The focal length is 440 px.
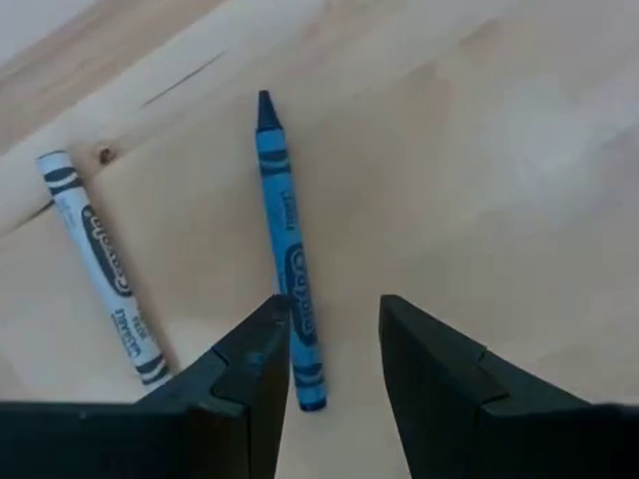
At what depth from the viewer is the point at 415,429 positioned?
0.08 metres

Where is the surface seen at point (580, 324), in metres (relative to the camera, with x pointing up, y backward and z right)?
(-0.023, -0.124, 0.072)

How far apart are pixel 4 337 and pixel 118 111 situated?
78mm

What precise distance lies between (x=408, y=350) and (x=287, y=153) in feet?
0.20

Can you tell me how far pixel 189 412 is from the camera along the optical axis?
0.03m

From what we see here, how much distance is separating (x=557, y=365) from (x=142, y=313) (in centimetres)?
11.9

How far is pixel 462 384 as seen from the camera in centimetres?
6.5

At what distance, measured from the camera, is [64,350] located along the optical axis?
13.0 centimetres

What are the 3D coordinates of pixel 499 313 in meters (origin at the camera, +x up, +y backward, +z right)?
(-0.020, -0.124, 0.050)

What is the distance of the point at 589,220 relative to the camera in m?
0.12

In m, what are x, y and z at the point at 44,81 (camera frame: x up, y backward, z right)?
(0.044, -0.120, -0.077)

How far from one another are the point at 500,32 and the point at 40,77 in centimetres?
12.5

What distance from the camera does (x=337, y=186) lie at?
12.1cm

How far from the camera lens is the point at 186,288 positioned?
126 millimetres

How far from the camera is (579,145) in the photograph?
0.387 ft

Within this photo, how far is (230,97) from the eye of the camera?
4.68 inches

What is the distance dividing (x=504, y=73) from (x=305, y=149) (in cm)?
5.5
